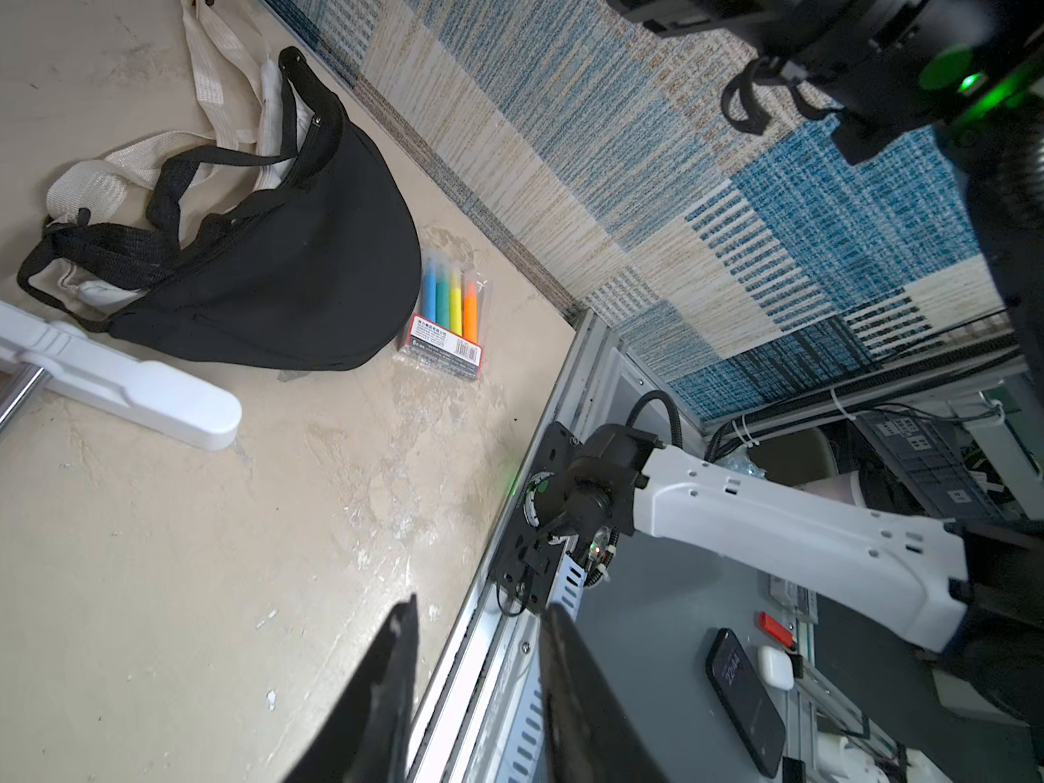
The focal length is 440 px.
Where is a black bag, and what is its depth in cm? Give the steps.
Pixel: (291, 286)
Opposite edges: (161, 167), (312, 369)
Size in the image = √((312 − 161)² + (369 − 167)²) = 252 px
Real size ≈ 20.9 cm
Distance from the camera = focal length × real size ÷ size in the image = 440 × 20.9 ÷ 252 = 36.5 cm
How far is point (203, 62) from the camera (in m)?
0.45
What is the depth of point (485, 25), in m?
0.50
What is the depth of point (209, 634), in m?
0.30
